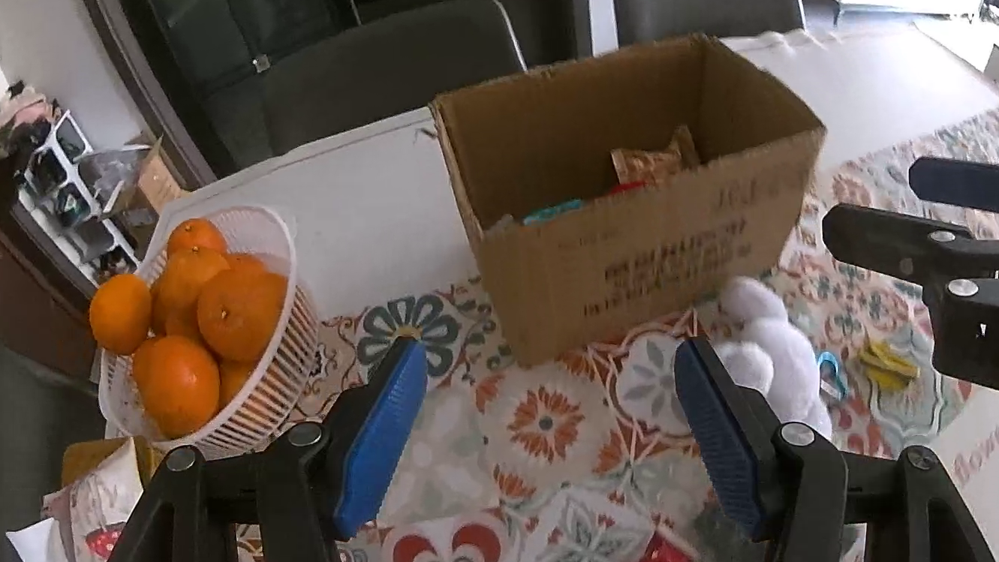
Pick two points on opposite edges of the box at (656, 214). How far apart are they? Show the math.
Actual size ≈ 20.1 cm
Edge pixels: (601, 57), (688, 303)
Size in pixels = √((688 − 601)² + (303 − 57)²) = 261 px
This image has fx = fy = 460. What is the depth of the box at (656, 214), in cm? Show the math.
Depth = focal length × actual size / size in pixels = 460 × 20.1 / 261 = 35.4 cm
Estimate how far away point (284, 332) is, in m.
0.30
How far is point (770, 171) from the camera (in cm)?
25.9
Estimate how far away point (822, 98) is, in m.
0.53
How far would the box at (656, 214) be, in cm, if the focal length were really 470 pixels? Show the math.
Depth = focal length × actual size / size in pixels = 470 × 20.1 / 261 = 36.2 cm
